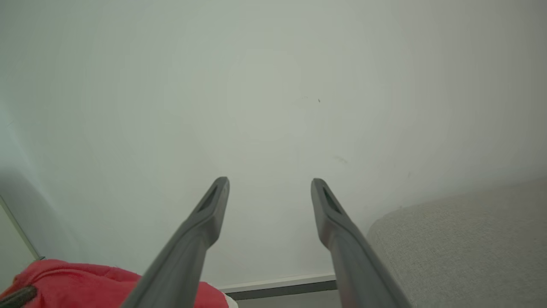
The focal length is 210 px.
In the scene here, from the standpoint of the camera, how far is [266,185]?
60.5 cm

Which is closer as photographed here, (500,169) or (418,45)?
(418,45)

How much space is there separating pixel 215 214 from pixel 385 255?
0.38 metres

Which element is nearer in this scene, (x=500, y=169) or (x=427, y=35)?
(x=427, y=35)

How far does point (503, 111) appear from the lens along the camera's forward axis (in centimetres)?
45.7

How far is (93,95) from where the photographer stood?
59.2cm

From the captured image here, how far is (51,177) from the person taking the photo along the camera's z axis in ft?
2.35

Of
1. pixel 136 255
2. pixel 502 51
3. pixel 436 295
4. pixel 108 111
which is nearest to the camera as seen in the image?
pixel 436 295

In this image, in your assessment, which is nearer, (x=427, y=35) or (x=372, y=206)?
(x=427, y=35)

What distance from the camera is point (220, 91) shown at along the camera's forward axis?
1.763 feet

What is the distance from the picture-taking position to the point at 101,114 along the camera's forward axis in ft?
1.99

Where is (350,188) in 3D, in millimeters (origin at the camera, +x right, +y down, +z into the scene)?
(209, 48, 573)

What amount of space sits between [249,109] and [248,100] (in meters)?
0.02

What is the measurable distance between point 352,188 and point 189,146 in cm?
46.9

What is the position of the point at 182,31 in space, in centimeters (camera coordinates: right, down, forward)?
(-22.1, -33.9, 50.3)

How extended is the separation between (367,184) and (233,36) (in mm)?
497

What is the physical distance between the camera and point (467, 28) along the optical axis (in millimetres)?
418

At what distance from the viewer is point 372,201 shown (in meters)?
0.58

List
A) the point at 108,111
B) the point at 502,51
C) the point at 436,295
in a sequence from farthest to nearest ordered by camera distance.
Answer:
1. the point at 108,111
2. the point at 502,51
3. the point at 436,295

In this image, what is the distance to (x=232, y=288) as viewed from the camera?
74.5 cm

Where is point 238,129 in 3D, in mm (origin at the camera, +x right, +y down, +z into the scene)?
(-93, -111, 563)

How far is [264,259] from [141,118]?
22.39 inches

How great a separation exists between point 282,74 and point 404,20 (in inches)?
11.07
